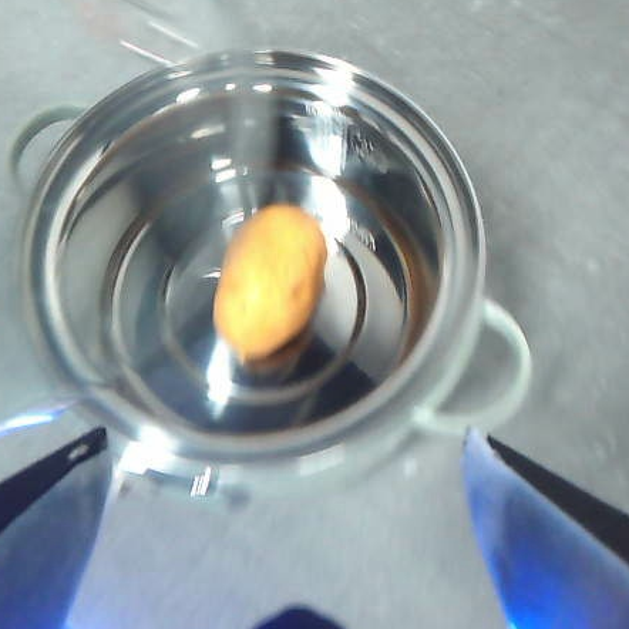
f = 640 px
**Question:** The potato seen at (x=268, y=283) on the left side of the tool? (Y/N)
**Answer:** Y

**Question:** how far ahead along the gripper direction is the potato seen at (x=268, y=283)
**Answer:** about 21.3 cm

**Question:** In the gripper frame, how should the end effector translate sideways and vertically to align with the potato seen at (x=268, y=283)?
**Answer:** left 1.0 cm, then down 3.4 cm

